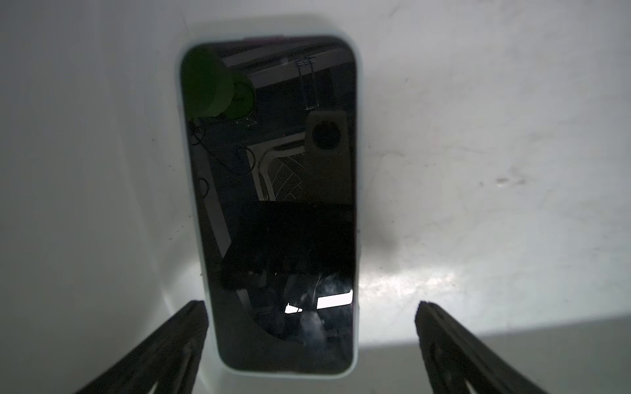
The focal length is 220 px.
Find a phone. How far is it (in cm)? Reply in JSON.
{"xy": [270, 92], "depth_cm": 9.4}
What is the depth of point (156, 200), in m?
0.10
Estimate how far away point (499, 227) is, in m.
0.10
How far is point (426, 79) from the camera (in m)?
0.09
